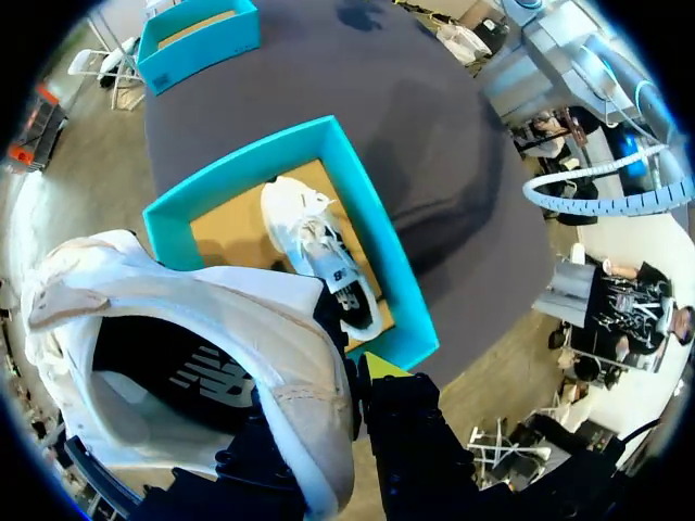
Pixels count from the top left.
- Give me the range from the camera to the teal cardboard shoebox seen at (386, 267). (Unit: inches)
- The depth is 14.1 in.
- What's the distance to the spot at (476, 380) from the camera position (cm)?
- Estimated at 145.6 cm.
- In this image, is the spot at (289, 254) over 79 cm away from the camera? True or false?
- false
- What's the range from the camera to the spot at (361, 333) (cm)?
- It's about 30.6 cm away.
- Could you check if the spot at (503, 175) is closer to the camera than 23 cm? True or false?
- false
